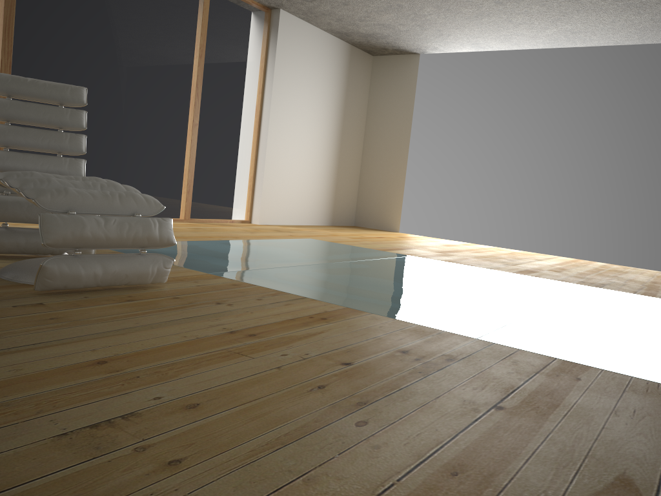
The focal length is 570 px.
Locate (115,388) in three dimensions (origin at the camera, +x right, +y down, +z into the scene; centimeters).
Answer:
(-49, 36, 130)

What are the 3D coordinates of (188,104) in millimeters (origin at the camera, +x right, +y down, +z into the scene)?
(-1417, -1265, 5724)

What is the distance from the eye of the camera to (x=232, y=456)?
3.41 ft

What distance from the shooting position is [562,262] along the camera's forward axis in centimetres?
598

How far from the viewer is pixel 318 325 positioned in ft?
6.91

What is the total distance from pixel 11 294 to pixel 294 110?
513cm

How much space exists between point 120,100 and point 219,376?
4242 mm

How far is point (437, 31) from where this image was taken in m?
6.68

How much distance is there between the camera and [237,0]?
6082 mm

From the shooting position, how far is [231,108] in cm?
621

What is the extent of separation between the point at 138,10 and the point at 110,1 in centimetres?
28

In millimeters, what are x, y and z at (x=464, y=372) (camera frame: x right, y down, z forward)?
(401, 425, 1711)

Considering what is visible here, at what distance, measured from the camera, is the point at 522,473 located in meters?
1.10

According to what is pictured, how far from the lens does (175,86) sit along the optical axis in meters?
5.56

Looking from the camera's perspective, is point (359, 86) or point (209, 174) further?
point (359, 86)

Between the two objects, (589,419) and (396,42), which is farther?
(396,42)

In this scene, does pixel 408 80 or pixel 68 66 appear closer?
pixel 68 66

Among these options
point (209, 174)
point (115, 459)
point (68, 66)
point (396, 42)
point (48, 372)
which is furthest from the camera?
point (396, 42)

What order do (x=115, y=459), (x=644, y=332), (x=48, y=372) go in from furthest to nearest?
(x=644, y=332) → (x=48, y=372) → (x=115, y=459)

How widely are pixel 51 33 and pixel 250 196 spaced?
2.74m

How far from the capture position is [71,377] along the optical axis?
1338mm

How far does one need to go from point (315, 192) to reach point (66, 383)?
20.4ft

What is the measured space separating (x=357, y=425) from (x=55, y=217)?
1440 millimetres
